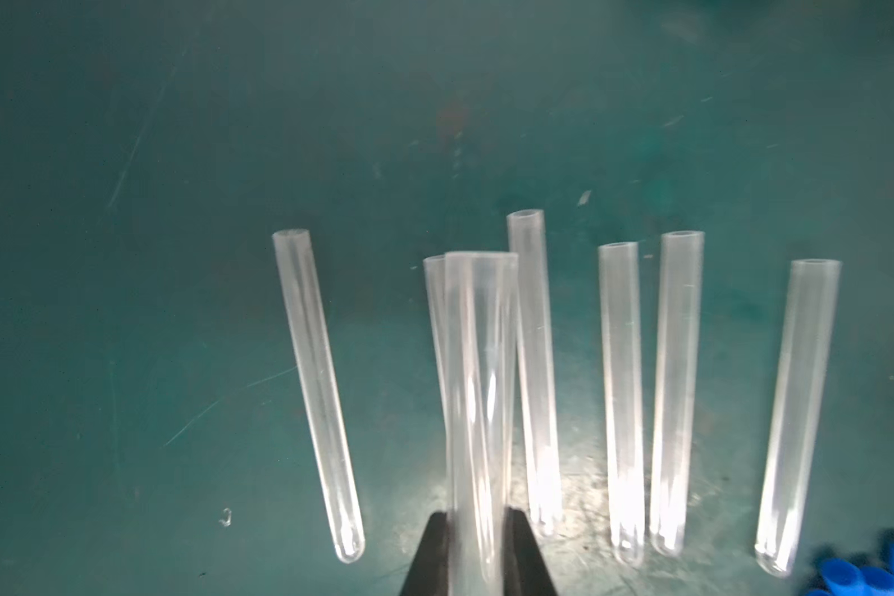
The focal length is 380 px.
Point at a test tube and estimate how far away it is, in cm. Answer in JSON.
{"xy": [815, 274], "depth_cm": 18.7}
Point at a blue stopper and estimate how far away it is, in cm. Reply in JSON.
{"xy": [842, 574], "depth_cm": 19.2}
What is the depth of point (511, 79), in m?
0.176
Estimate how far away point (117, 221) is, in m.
0.173
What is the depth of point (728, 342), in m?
0.187
